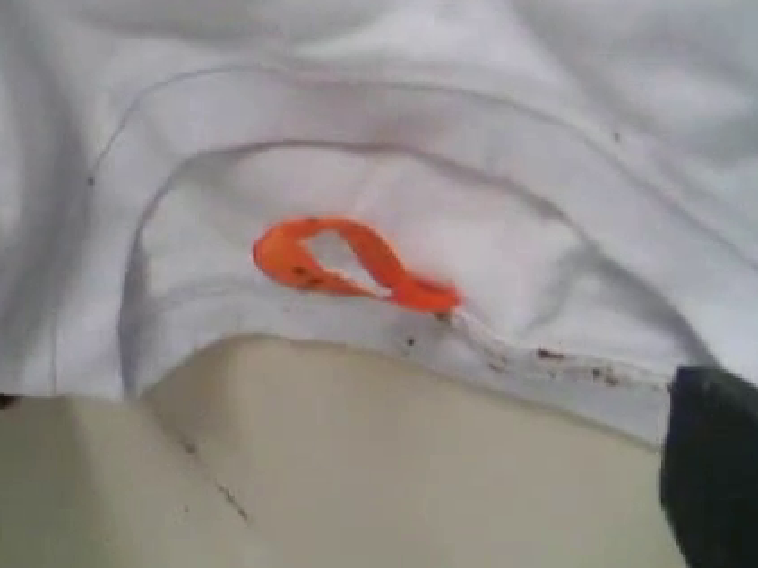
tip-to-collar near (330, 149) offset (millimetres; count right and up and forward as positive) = (+3, +12, +93)
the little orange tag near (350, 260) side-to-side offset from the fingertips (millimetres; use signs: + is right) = +8
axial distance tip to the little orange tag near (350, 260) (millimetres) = 92
